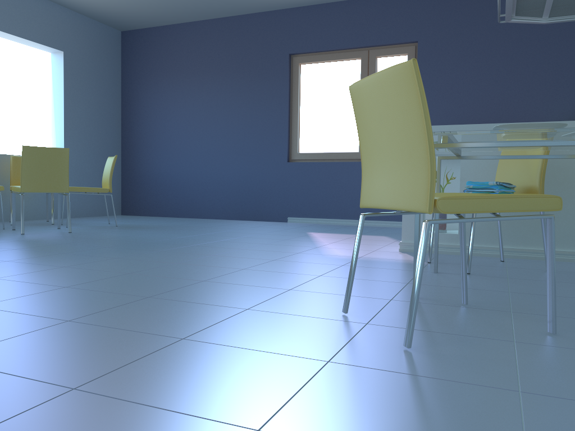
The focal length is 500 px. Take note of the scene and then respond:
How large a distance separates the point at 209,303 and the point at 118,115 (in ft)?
18.8

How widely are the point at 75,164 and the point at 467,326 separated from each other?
5704 millimetres

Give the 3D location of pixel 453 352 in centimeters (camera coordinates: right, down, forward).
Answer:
(40, 33, 119)

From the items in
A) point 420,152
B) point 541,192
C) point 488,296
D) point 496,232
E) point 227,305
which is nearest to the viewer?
point 420,152

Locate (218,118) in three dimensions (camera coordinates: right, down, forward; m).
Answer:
(-0.87, -1.21, 6.22)

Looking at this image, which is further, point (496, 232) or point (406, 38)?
point (406, 38)

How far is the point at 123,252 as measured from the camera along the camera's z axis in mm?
2920

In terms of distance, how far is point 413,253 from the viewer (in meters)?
3.09

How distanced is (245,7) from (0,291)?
4840mm

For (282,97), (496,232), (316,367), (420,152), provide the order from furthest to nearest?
1. (282,97)
2. (496,232)
3. (420,152)
4. (316,367)

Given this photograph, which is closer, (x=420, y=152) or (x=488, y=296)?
(x=420, y=152)

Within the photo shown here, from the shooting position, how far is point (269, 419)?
831 mm

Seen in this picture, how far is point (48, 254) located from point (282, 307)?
177cm

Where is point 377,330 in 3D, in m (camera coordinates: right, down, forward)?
(0.25, 0.32, 1.37)

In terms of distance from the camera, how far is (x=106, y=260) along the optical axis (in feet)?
8.58

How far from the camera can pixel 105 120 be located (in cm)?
656

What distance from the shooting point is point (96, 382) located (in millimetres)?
975

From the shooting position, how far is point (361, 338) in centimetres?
130

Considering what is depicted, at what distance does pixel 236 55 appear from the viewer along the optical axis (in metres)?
6.09

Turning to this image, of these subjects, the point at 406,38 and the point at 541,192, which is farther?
the point at 406,38

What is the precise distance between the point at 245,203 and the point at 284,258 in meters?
3.41

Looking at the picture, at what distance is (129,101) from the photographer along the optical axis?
675cm

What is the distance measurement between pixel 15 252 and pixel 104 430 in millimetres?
2420
